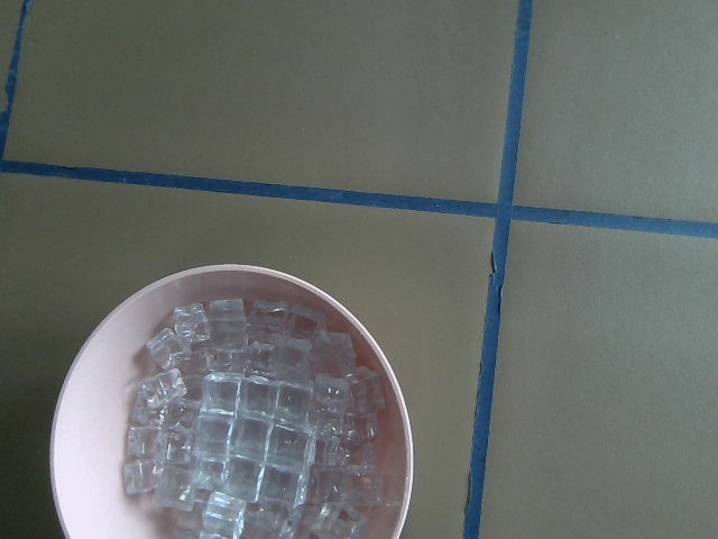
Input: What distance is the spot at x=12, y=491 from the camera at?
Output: It's roughly 39.5 cm from the lens.
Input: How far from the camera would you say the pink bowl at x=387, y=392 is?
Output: Estimated at 29.6 cm.
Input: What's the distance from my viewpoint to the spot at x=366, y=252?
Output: The depth is 37.8 cm.
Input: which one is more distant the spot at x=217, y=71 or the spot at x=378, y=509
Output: The spot at x=217, y=71, I'd say.
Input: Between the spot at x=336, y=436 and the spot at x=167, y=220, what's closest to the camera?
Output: Looks like the spot at x=336, y=436.
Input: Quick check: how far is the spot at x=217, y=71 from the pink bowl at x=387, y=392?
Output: Best guess: 28.1 cm.
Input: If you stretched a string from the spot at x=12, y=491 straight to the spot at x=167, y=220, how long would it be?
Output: The distance is about 23.9 cm.
